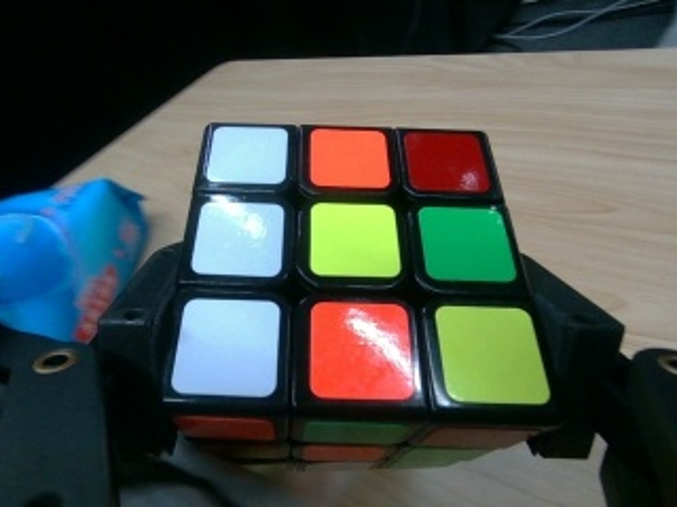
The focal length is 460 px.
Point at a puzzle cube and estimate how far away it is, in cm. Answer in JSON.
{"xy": [350, 271], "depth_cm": 7.8}
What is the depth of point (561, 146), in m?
0.294
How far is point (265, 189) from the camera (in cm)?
8.9
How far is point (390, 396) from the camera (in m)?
0.067
